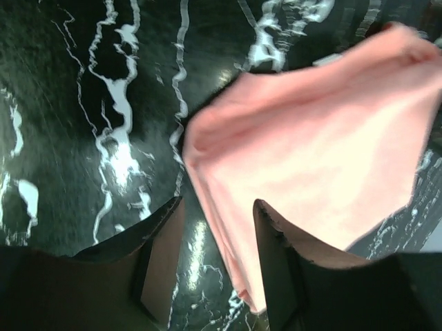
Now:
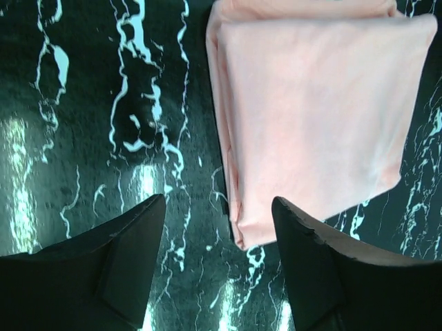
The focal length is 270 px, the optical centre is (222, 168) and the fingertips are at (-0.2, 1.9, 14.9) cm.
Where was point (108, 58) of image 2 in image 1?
[87, 179]
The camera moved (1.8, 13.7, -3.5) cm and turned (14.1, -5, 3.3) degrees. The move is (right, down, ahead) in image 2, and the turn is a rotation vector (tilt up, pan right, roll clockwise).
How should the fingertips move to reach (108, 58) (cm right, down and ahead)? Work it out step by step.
In image 1: (87, 179)
Lens distortion: small
With the camera's turn undone = (87, 179) rotated by (-14.1, 5, -3.3) degrees = (113, 253)
Shift in y = 253 − 58 = 195 px
Pixels from centre = 253 − 168 = 85 px
Depth = (focal length × move down − pixels from centre × move ahead) ÷ shift = (270 × 13.7 − 85 × (-3.5)) ÷ 195 = (3699 − (-297.5)) ÷ 195 = 3996.5 ÷ 195 = 20.5 cm
Right of the camera = (x − centre x) × depth ÷ focal length = (108 − 222) × 20.5 ÷ 270 = -8.7 cm
Down from the camera = (y − centre y) × depth ÷ focal length = (58 − 168) × 20.5 ÷ 270 = -8.4 cm
From the fingertips = (right, down, depth) − fingertips = (-8.7, -8.4, 20.5) − (-0.2, 1.9, 14.9) = (-8.5, -10.3, 5.6) cm
Is that point where the fingertips would close? no
